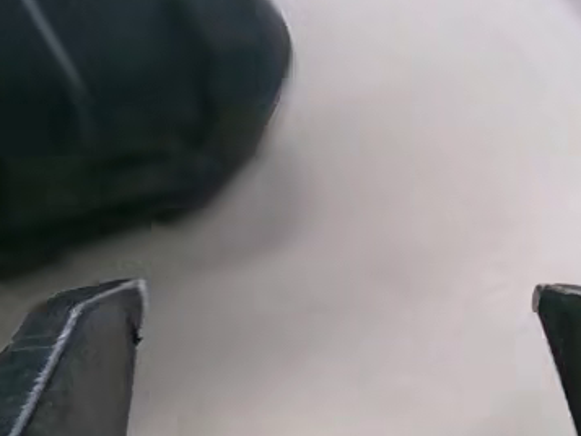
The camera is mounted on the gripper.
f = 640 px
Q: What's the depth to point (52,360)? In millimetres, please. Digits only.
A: 67
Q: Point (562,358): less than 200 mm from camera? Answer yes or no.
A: Yes
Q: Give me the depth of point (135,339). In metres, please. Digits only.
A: 0.099
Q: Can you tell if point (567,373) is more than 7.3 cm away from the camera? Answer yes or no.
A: Yes
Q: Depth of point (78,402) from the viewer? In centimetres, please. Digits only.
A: 6.9
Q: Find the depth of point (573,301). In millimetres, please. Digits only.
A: 91
